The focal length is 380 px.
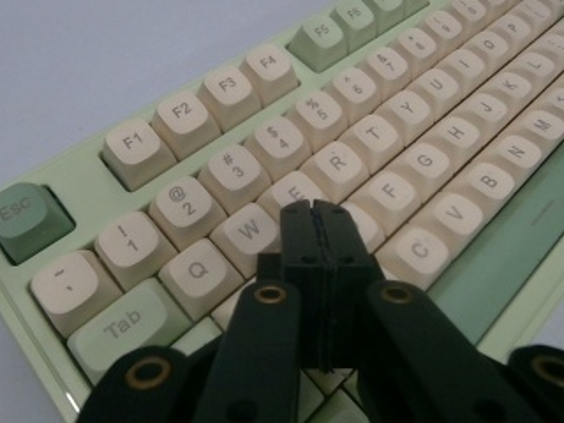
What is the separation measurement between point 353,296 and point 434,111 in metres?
0.100

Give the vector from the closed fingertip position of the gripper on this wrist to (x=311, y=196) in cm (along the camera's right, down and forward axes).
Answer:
(0.3, -1.2, 0.7)

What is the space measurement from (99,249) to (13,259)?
28mm

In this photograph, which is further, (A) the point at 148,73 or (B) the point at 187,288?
(A) the point at 148,73

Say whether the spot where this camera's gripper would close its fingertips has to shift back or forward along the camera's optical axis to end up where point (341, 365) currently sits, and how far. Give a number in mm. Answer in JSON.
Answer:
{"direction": "back", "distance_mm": 37}

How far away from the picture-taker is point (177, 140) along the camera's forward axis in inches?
4.90

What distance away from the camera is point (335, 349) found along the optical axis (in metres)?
0.076

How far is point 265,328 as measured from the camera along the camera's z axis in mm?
61

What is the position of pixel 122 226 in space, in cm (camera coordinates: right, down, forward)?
(-4.5, 0.4, 10.7)

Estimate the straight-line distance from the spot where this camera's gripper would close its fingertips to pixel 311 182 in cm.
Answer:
1.9

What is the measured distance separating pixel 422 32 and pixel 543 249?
9.7 cm

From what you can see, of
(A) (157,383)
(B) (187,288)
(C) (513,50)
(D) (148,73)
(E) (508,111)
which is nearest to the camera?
(A) (157,383)

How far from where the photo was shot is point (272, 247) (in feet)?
0.372

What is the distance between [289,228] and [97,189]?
0.227 feet

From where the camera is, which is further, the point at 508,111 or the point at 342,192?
the point at 508,111

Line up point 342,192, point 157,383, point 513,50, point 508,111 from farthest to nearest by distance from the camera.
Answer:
point 513,50 > point 508,111 > point 342,192 > point 157,383

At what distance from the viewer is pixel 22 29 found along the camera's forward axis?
8.04 inches

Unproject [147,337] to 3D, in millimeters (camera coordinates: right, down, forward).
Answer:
(-34, 32, 96)

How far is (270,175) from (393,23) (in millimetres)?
99

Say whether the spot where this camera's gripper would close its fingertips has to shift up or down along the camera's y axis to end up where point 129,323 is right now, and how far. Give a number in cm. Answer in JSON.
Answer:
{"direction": "down", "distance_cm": 2.1}

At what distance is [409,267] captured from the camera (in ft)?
0.365

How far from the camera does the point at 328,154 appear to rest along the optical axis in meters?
0.129

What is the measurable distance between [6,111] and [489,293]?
0.211m

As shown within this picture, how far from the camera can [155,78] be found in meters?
0.189

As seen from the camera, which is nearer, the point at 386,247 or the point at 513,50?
the point at 386,247

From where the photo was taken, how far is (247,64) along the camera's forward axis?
13.8 centimetres

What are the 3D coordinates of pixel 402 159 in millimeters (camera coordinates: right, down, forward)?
(41, -18, 132)
